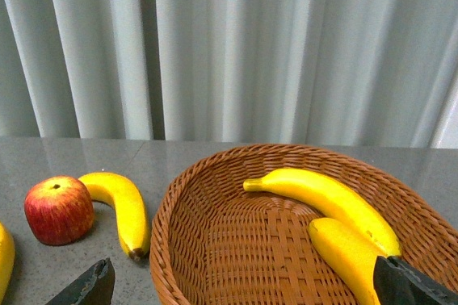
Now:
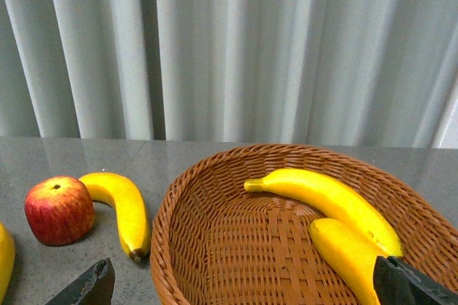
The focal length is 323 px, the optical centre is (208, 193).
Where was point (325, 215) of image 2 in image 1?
[324, 215]
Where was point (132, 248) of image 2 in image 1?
[131, 248]
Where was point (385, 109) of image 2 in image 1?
[384, 109]
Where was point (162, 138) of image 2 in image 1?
[162, 138]
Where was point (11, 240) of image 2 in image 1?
[11, 240]
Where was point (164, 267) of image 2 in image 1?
[163, 266]
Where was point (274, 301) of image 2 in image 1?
[273, 300]
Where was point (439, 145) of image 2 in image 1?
[437, 145]
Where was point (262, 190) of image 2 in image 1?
[261, 190]
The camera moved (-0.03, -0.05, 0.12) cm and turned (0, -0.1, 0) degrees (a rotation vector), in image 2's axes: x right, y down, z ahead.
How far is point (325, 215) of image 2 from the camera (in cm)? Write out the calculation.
Same point in image 1: (324, 215)
Lens distortion: small
With the camera's turn undone = (324, 215) rotated by (0, 0.1, 0) degrees = (325, 215)
Disparity in x = 325 - 325 = 0 px, too small to triangulate
Estimated depth ≈ 37.2 cm
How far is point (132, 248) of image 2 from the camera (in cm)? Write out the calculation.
Same point in image 1: (131, 248)
Lens distortion: small
With the camera's turn undone = (131, 248) rotated by (0, 0.1, 0) degrees = (132, 248)
Disparity in x = 132 - 132 = 0 px, too small to triangulate
Estimated depth ≈ 30.5 cm
